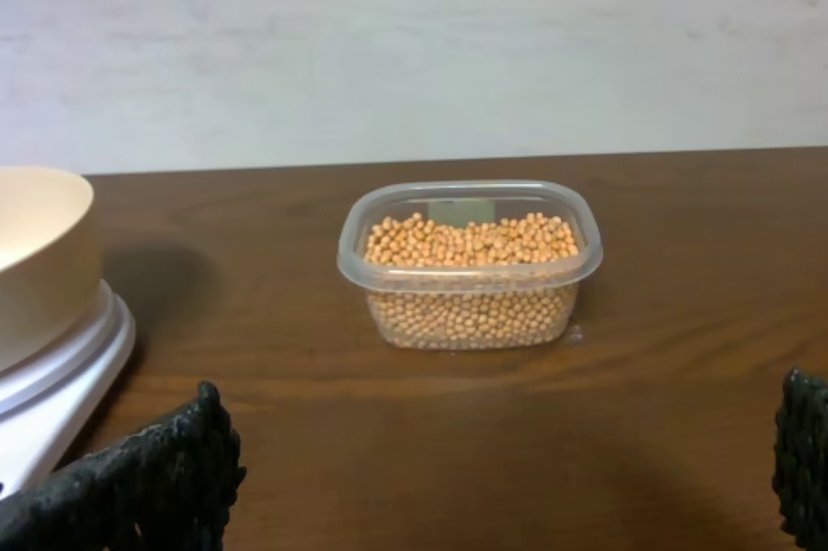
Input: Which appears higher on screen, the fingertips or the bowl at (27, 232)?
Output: The bowl at (27, 232).
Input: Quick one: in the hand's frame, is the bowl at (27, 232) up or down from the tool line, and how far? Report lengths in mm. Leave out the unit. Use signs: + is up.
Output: -67
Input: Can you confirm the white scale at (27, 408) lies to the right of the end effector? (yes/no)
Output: No.
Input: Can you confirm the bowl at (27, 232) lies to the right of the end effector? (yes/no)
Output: No.
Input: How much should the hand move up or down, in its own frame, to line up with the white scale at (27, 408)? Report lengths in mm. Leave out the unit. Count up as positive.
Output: -123
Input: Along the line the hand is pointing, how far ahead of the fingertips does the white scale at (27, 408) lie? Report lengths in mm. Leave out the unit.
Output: 147
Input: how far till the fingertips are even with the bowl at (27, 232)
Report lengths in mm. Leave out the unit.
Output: 247
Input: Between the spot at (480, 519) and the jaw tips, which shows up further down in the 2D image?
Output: The spot at (480, 519).
